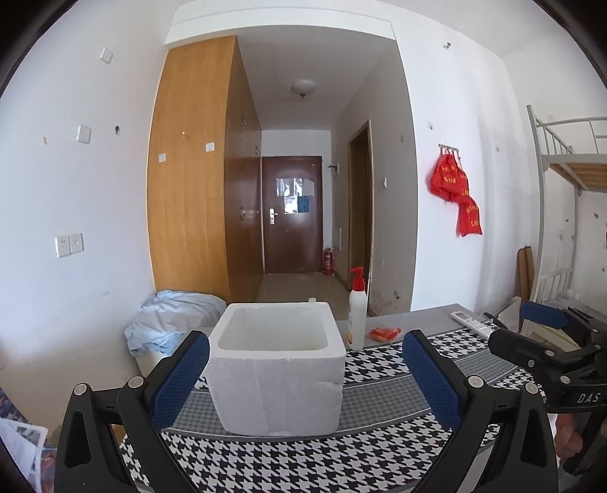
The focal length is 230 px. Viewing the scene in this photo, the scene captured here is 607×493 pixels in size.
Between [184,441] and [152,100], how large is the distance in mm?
1917

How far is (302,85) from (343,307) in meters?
2.553

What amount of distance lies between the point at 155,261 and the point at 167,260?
0.106 m

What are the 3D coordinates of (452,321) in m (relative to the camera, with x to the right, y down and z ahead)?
(0.458, 0.178, 0.606)

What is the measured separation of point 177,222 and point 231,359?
4.602ft

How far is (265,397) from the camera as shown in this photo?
25.8cm

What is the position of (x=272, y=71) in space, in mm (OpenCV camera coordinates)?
(-330, -1928, 1726)

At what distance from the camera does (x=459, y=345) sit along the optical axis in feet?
1.563

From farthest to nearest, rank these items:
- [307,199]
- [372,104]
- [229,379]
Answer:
[307,199] > [372,104] > [229,379]

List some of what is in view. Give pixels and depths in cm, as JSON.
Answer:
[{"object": "white foam box", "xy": [277, 364], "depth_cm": 24.7}, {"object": "houndstooth tablecloth", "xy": [288, 459], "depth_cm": 24.0}]

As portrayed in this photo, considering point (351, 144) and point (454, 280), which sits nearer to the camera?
point (454, 280)

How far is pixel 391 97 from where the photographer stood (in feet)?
4.748

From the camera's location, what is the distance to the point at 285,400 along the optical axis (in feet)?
0.856

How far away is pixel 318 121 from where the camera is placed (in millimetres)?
3208

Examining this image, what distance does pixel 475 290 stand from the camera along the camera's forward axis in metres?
1.582

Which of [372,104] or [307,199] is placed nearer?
[372,104]

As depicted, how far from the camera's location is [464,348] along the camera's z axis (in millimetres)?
461

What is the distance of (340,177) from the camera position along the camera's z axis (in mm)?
3240
